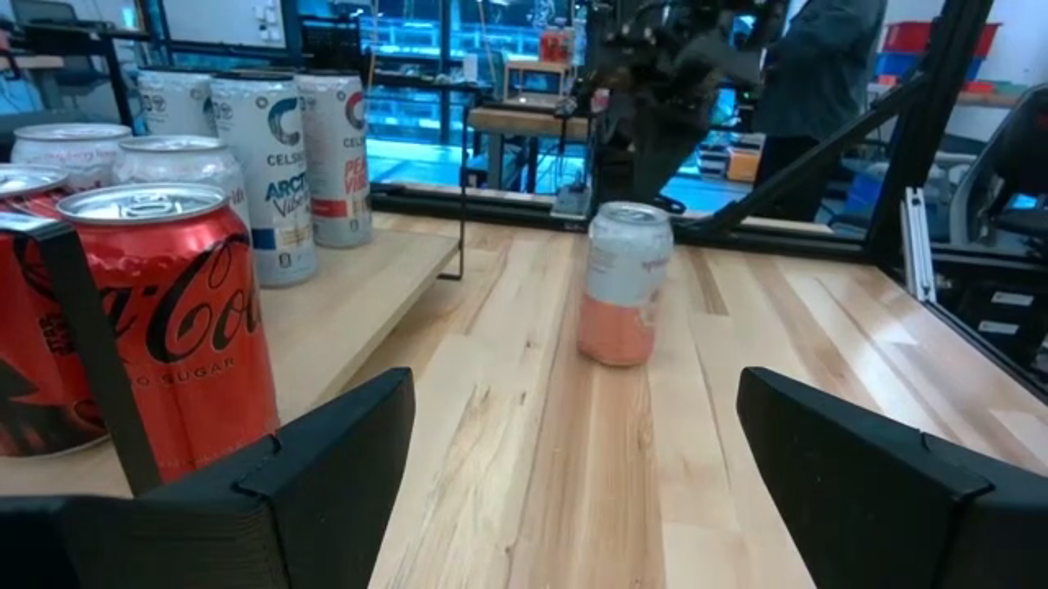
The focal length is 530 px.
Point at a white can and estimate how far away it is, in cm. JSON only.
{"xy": [333, 90], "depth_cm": 42.5}
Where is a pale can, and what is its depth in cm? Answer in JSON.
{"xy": [161, 157], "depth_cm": 28.9}
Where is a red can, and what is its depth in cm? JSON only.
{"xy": [161, 231], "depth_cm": 19.3}
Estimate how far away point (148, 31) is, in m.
3.320
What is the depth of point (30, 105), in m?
2.998
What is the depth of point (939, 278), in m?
0.750
